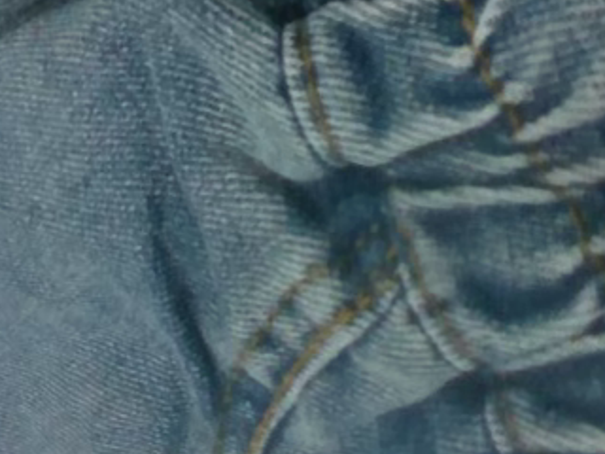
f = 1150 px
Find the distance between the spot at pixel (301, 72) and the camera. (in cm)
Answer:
12.9
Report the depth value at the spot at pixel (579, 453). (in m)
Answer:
0.118
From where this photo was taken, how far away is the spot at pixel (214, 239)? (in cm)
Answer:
15.1
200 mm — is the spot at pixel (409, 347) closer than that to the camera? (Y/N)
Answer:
Y
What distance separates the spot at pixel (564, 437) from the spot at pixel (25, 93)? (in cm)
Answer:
9.6
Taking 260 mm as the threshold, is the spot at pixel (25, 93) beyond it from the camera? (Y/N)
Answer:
N
